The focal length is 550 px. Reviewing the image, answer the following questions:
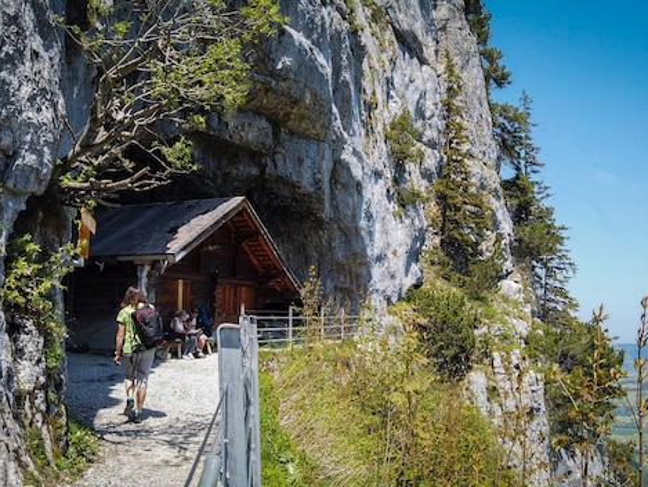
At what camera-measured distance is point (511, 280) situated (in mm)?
33348

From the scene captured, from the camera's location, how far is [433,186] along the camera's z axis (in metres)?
30.4

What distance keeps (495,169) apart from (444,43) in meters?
8.92

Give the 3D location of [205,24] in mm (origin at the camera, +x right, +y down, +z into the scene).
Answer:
(-2350, -4333, 10752)

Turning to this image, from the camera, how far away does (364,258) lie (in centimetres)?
2244

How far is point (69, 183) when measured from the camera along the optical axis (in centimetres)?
820

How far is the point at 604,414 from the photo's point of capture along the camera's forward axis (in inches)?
127

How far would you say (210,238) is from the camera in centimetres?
1793

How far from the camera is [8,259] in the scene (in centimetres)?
710

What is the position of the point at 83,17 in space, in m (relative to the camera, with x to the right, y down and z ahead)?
(-4.20, -3.95, 9.47)

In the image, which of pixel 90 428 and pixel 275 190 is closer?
pixel 90 428

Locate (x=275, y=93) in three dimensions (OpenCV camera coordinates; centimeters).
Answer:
(-158, -492, 1787)

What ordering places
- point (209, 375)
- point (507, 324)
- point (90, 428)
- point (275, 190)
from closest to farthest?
1. point (90, 428)
2. point (209, 375)
3. point (275, 190)
4. point (507, 324)

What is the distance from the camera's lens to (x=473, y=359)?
69.7 feet

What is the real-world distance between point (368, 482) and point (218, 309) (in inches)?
500

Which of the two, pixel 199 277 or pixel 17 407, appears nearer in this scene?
pixel 17 407

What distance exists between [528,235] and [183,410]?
102ft

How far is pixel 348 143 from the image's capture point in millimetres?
21175

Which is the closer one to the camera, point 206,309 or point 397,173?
point 206,309

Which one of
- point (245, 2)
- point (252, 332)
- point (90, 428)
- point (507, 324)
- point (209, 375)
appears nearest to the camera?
point (252, 332)

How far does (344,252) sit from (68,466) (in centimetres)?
1646

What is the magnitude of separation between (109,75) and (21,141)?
259 centimetres

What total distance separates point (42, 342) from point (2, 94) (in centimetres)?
318
